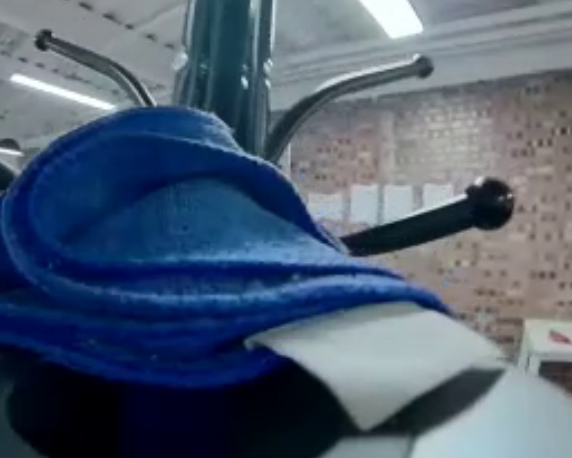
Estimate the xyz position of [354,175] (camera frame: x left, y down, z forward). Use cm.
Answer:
(-53.1, -39.6, 265.5)

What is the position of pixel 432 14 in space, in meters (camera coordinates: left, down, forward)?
(-1.205, -1.521, 2.246)

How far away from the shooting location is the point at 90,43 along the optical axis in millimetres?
2142

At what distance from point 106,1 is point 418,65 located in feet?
9.10

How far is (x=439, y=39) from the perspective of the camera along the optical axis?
1923mm

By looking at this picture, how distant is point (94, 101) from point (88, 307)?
3.60 meters

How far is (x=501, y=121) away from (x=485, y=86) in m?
0.27

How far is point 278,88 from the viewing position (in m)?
2.96

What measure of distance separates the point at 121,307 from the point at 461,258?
250.5cm

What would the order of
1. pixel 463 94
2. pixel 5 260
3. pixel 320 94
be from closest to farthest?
pixel 5 260, pixel 320 94, pixel 463 94

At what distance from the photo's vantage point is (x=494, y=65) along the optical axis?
2.06 meters

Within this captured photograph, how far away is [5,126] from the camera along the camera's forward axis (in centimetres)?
386.1

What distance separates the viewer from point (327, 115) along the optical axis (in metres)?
2.76

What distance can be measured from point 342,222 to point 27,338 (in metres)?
2.69

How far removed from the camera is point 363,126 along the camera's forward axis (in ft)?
8.57

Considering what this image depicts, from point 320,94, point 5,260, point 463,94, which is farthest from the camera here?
point 463,94

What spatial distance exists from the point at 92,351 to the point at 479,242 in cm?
250.4

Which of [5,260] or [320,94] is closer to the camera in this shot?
[5,260]

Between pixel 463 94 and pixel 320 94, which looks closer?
pixel 320 94

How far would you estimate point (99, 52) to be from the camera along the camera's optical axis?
223.3 centimetres

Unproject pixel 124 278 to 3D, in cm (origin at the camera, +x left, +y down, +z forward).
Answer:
(3.1, 1.1, 6.4)

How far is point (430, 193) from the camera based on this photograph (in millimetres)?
2372
